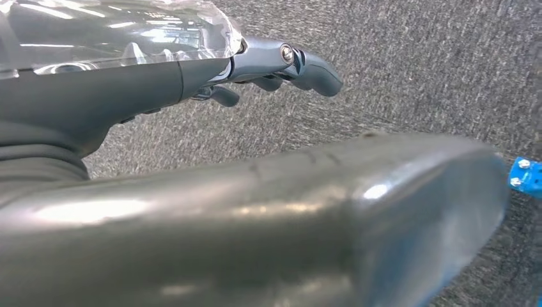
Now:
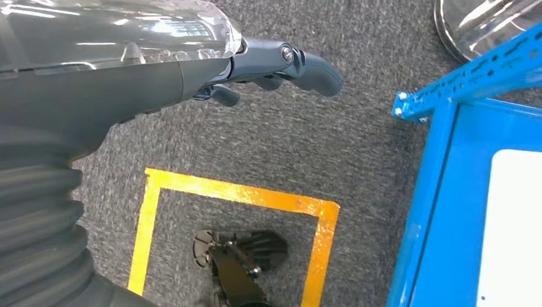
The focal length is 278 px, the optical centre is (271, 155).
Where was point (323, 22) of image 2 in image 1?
[424, 69]
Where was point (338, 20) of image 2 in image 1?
[442, 68]
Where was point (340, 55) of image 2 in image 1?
[440, 106]
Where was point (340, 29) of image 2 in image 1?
[444, 77]
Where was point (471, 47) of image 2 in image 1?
out of view
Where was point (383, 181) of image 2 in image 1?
[482, 264]
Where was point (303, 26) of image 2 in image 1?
[400, 72]
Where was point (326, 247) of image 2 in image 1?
out of view
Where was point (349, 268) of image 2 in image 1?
out of view
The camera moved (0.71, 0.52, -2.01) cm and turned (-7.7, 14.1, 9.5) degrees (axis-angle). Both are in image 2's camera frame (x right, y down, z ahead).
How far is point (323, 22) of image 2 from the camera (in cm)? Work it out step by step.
In image 1: (424, 69)
Lens distortion: small
Corrected for the turn = (424, 69) rotated by (7.7, -14.1, -9.5) degrees = (332, 18)
Parallax in x = 332 - 323 = 9 px, too small to triangulate
Depth ~ 34.0 cm
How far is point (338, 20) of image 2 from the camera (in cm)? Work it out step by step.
In image 1: (442, 68)
Lens distortion: small
Corrected for the turn = (442, 68) rotated by (7.7, -14.1, -9.5) degrees = (347, 16)
Parallax in x = 347 - 338 = 9 px, too small to triangulate
Depth ~ 33.8 cm
